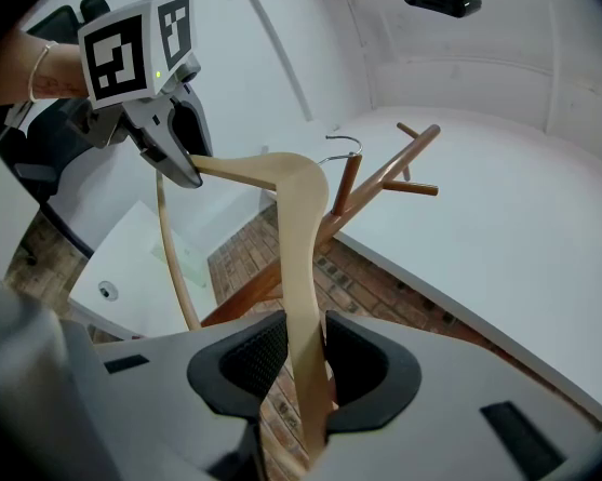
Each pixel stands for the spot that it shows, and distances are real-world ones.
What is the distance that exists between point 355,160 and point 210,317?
0.927 ft

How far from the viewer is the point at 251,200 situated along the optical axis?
3.792 ft

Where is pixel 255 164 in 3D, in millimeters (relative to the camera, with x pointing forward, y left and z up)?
(138, 42, 68)

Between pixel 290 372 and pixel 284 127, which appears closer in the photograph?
pixel 290 372

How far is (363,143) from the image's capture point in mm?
952

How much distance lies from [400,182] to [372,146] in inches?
34.23

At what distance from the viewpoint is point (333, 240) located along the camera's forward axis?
0.754 meters

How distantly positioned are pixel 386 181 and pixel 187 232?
47.03 inches

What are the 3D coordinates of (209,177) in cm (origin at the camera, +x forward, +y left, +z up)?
(94.3, 59.9, 39.5)

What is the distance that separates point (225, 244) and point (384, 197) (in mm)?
1064

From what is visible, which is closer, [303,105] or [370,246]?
[370,246]

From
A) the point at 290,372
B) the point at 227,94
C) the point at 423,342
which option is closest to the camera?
the point at 423,342

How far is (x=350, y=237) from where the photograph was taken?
1.840 ft

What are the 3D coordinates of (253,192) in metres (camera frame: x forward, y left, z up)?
(1.138, 0.349, 0.342)

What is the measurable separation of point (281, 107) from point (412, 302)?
52.95 inches

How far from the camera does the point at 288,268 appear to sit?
11.2 centimetres

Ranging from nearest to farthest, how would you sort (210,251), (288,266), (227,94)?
(288,266), (227,94), (210,251)

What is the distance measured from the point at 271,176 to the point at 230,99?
111.1 cm

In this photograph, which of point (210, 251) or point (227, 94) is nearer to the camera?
point (227, 94)

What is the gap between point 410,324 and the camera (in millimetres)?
418

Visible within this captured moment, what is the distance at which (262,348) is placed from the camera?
7.8 cm

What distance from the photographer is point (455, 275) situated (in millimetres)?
329

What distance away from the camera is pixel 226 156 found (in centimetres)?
95.2
